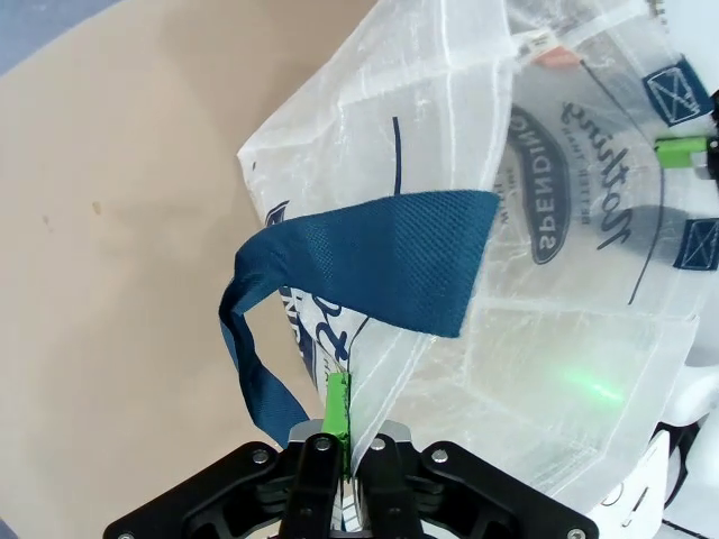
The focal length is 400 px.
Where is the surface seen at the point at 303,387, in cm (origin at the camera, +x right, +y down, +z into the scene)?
(-6.5, 9.9, 40.3)

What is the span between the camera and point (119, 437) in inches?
13.90

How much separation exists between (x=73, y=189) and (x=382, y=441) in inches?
14.87

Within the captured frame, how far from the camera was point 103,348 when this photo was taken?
1.115 feet

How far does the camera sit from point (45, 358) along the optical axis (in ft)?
1.05

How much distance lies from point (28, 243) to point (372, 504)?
0.41 metres

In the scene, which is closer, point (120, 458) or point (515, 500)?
point (515, 500)

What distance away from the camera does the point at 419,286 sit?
0.10 m

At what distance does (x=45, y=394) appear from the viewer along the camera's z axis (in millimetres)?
321

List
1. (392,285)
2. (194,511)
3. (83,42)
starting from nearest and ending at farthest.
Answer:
(194,511) → (392,285) → (83,42)

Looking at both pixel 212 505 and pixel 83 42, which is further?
pixel 83 42

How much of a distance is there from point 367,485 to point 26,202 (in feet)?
1.37

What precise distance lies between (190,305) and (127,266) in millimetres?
73

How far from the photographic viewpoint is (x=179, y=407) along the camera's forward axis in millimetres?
370

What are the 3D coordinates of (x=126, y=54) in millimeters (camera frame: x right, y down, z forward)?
(-236, -232, 300)

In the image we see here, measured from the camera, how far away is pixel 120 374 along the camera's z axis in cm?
34.8

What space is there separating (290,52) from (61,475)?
1.681 feet

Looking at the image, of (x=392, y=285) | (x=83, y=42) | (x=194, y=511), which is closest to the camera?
(x=194, y=511)

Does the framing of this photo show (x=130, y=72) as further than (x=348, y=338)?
Yes

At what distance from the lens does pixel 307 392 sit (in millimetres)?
405

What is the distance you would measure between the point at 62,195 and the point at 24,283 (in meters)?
0.10

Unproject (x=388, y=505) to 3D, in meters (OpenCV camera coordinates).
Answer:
(0.004, 0.046, 0.078)

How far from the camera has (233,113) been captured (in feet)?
1.13
